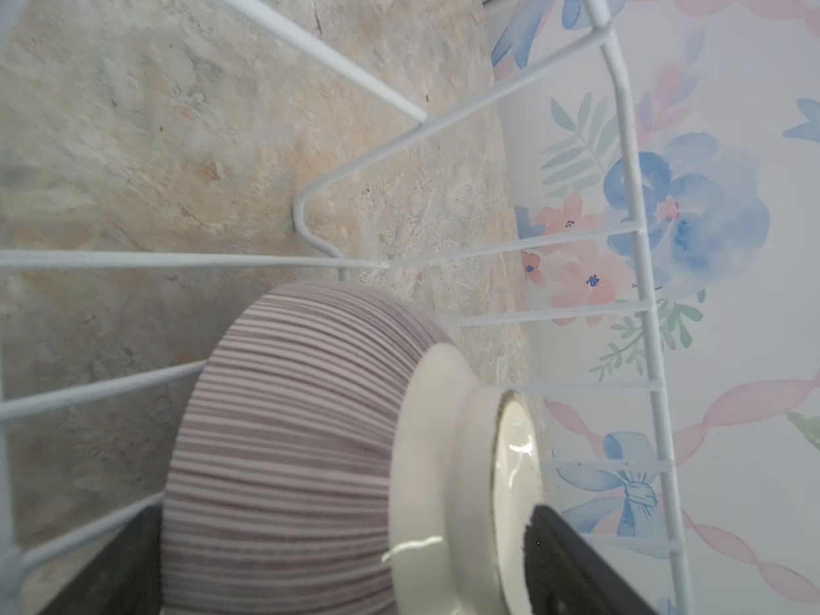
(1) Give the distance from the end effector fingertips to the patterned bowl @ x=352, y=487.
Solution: approx. 1.4 centimetres
